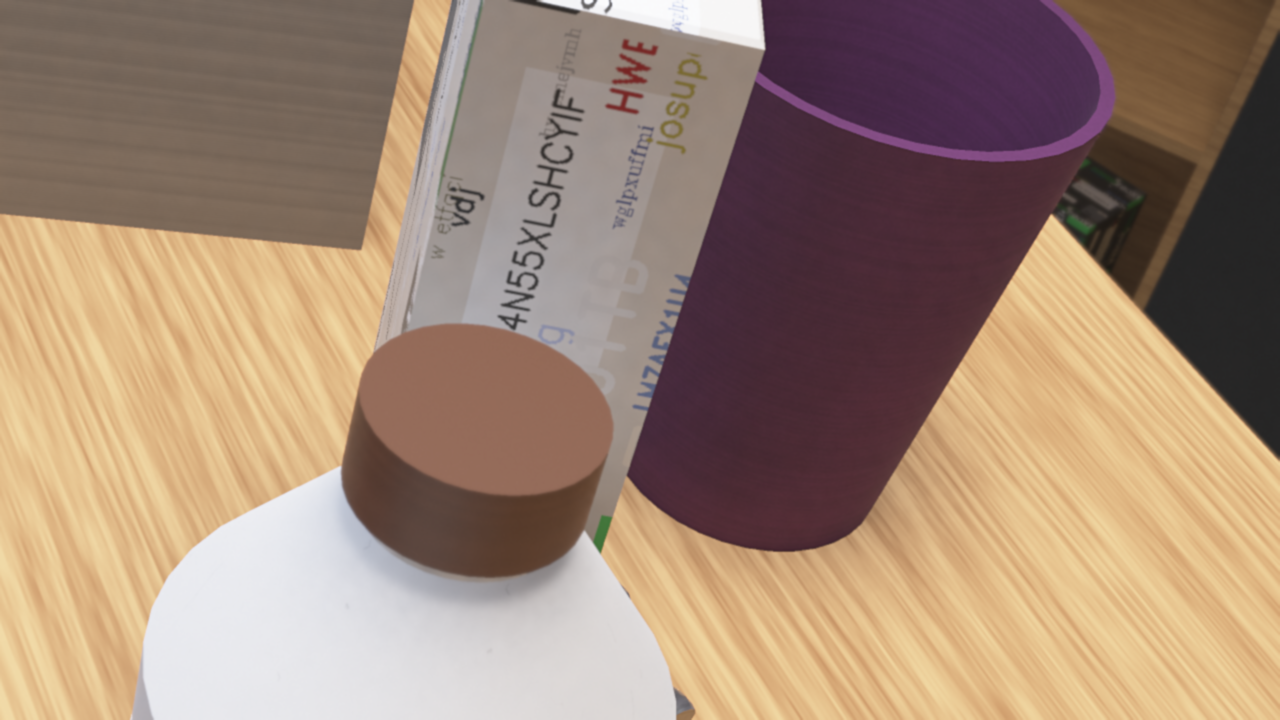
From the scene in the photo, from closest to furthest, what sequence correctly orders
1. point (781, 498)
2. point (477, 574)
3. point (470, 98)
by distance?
point (477, 574) < point (470, 98) < point (781, 498)

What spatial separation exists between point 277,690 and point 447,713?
2.0 centimetres

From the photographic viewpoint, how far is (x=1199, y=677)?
48.6 centimetres

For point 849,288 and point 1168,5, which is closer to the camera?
point 849,288

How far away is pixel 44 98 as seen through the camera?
490mm

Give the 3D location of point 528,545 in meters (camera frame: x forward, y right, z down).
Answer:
(0.259, -0.013, 0.021)

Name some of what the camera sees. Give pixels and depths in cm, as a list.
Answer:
- cup [859,252]: 42.2 cm

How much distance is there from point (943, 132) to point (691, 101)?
0.675 feet

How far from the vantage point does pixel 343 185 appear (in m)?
0.52

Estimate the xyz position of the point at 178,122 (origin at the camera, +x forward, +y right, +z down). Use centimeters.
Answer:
(49.9, -10.1, -5.2)

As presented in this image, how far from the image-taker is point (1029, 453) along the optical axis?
0.53 metres

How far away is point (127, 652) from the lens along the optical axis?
16.46 inches

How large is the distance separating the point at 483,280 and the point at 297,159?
215 millimetres

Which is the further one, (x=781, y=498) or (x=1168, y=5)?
(x=1168, y=5)

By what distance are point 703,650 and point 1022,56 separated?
0.14m

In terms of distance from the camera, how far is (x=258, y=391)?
483 mm

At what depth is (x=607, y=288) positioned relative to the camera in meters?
0.31

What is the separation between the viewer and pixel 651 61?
285 millimetres
